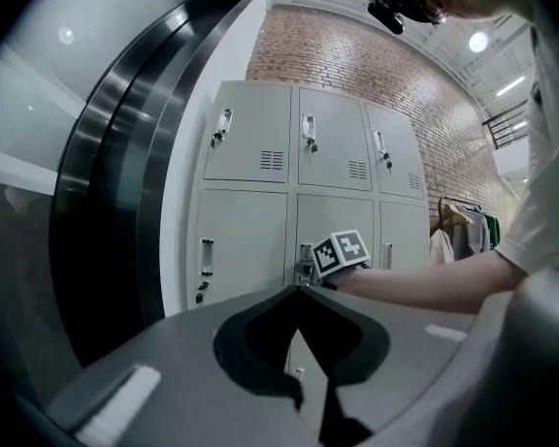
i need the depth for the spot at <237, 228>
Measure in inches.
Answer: The camera is 14.9 inches from the spot at <237, 228>.
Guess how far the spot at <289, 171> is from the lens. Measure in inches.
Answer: Around 15.8 inches.
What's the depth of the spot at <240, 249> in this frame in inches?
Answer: Maybe 14.8 inches.
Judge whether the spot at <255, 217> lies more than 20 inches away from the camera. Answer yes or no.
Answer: No.
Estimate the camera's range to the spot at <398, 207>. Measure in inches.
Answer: 16.5 inches.
